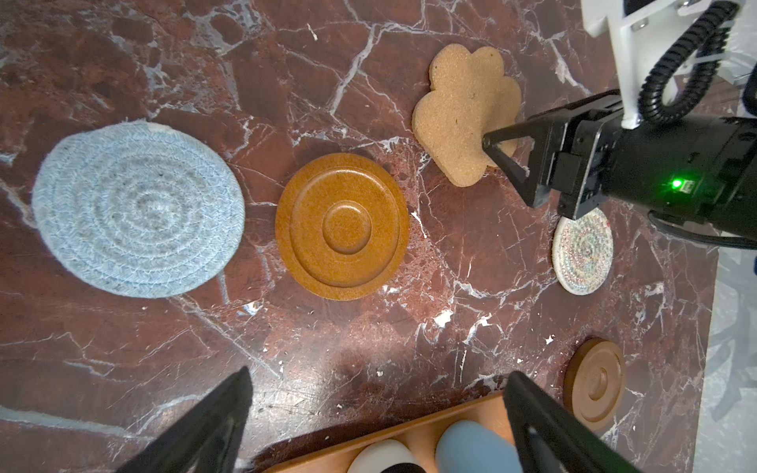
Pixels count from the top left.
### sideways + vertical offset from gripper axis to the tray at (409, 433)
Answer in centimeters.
right by 3.3 cm, down by 18.2 cm

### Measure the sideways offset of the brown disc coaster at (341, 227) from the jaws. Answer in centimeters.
left by 2.6 cm

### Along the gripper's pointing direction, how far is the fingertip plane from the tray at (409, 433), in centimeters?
8.5 cm

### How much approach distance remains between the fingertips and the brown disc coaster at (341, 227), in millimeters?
134 mm

